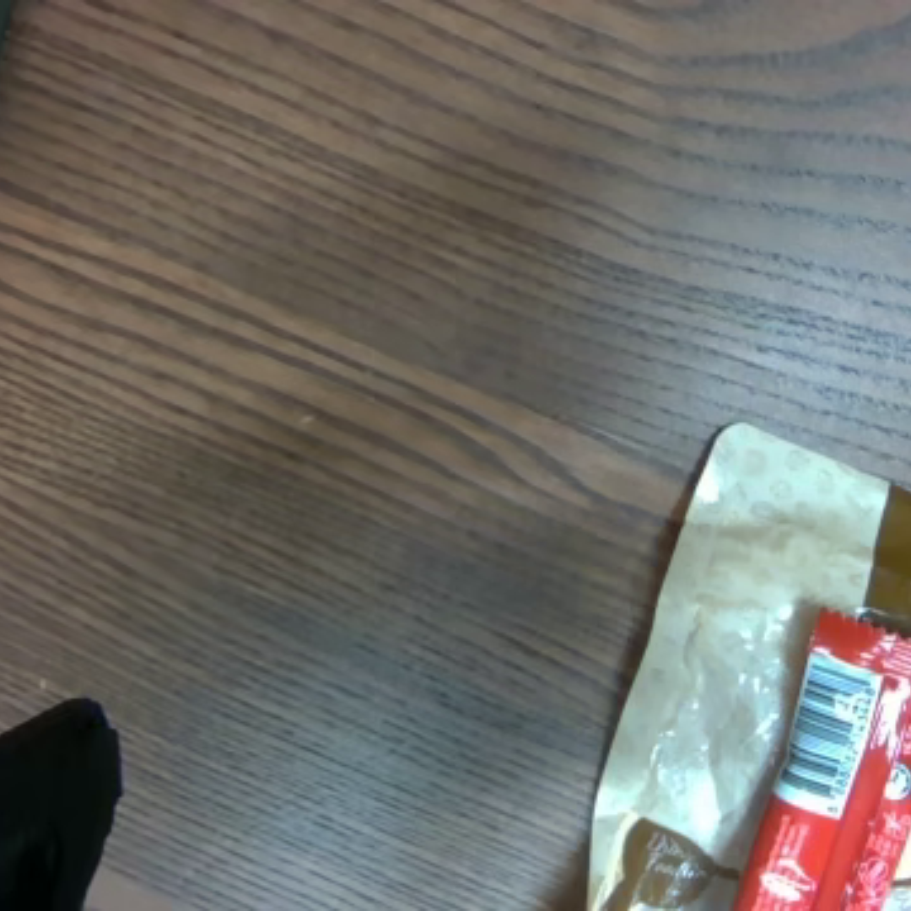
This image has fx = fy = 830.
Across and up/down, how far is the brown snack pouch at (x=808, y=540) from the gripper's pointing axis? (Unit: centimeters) right: 6.3 centimeters, down: 3.0 centimeters
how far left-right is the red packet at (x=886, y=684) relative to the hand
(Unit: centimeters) right: 7.3 centimeters
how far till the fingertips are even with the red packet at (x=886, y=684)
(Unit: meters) roughly 0.063 meters
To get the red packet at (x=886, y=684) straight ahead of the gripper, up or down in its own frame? down
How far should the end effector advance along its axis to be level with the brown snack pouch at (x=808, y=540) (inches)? roughly 3.7 inches
